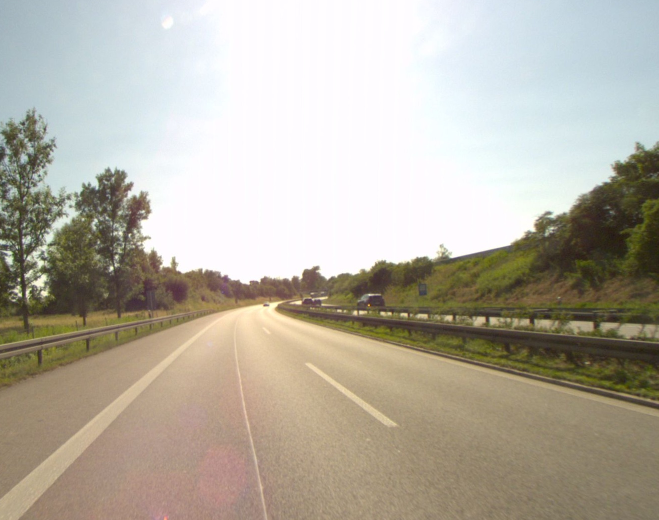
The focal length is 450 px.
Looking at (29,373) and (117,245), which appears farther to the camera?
(117,245)

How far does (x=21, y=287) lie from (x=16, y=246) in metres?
2.28

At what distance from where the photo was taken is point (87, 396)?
24.2 feet

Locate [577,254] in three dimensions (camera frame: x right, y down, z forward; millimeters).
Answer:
(18136, -77, 41191)

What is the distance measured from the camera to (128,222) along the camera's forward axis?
40.8m

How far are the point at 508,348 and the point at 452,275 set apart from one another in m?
54.9

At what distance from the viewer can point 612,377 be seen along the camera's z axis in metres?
9.18

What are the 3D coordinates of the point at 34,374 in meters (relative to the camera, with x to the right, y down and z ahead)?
(-7.40, 2.81, 9.75)

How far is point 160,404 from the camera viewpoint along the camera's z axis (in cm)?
688

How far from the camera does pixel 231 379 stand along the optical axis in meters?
9.42

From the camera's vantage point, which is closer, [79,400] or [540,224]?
[79,400]

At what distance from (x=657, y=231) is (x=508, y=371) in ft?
84.5

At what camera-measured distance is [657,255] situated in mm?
32375

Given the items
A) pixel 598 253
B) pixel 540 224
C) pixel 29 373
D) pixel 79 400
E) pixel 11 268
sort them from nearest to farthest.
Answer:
pixel 79 400
pixel 29 373
pixel 11 268
pixel 598 253
pixel 540 224

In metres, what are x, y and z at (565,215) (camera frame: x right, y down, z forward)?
(19.14, -3.50, 45.91)

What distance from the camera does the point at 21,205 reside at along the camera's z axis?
2062cm

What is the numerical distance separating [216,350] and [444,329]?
24.2ft

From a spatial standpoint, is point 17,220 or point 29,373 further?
point 17,220

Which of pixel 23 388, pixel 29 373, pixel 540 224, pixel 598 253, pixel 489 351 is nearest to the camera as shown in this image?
pixel 23 388

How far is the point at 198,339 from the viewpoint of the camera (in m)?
20.2

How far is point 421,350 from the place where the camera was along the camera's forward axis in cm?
1476

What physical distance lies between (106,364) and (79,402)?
16.4 ft

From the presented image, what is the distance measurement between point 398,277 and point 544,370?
72.2 m
